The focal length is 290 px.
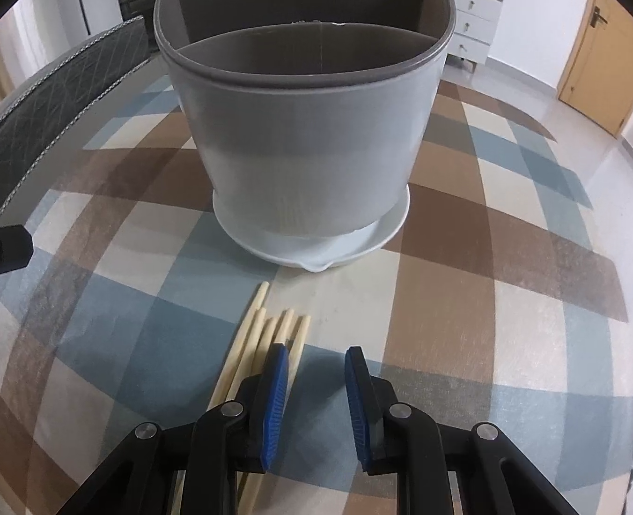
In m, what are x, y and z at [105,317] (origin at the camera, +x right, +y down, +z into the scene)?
(-0.126, 0.033, 0.136)

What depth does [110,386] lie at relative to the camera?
0.374ft

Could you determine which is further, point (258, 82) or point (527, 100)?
point (527, 100)

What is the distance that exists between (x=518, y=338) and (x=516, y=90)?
202.6 cm

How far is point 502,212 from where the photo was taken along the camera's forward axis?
0.18 m

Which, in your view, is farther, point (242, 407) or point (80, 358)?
point (80, 358)

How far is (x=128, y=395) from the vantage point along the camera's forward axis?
0.11m

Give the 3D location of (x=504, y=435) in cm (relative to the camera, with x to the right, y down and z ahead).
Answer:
(5.3, 4.8, 5.6)

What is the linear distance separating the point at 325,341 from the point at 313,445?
0.162 ft

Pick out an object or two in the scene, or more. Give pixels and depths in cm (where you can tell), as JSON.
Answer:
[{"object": "grey divided utensil holder", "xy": [305, 141], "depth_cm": 8.2}, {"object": "wooden door", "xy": [600, 48]}]

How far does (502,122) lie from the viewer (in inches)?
10.51

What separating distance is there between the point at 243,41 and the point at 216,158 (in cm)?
4.4

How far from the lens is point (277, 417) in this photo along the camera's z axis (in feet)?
0.26

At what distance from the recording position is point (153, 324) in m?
0.14

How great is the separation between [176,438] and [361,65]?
0.407 ft

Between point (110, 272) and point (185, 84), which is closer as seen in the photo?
point (185, 84)

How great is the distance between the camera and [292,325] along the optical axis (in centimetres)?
13.7

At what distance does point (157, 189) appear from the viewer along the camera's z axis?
0.19 m
